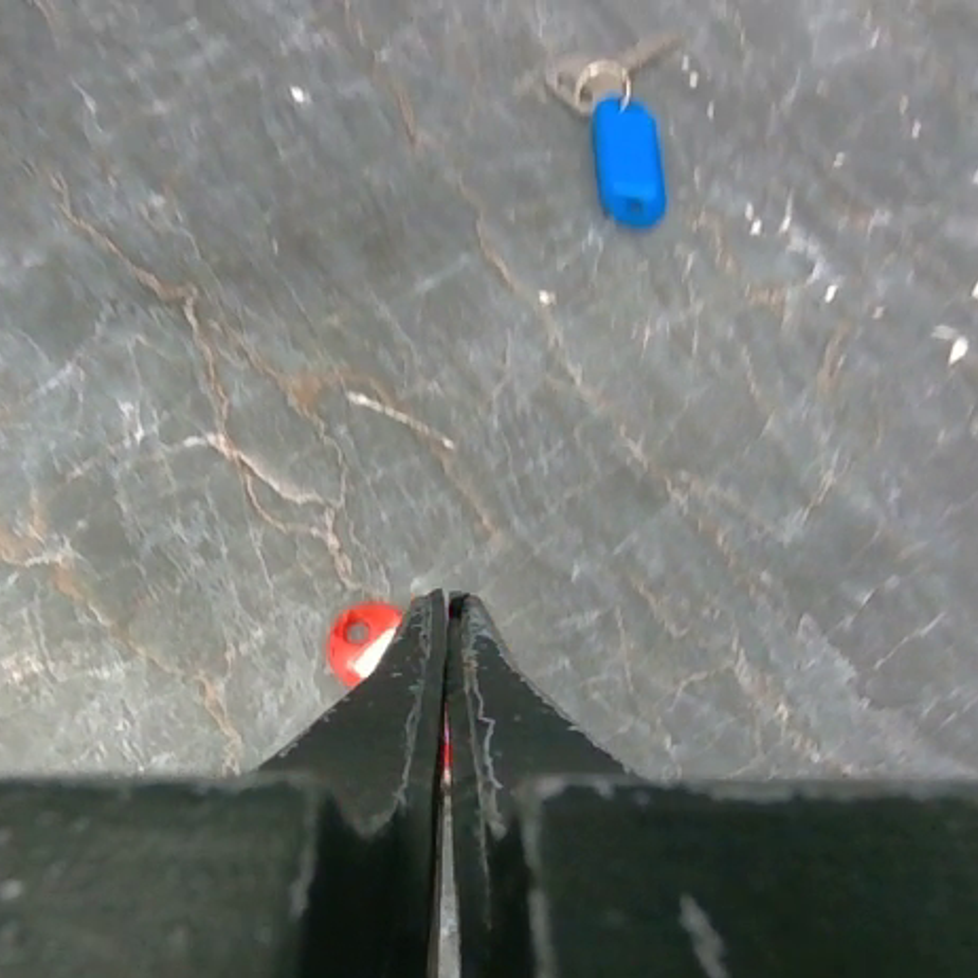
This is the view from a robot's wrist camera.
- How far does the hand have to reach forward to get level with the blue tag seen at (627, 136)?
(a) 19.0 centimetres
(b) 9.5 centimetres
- a
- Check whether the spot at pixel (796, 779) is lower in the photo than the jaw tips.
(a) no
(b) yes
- b
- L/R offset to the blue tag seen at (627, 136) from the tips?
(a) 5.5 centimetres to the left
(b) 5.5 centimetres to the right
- b
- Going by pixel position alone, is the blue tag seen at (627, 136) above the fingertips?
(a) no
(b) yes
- b
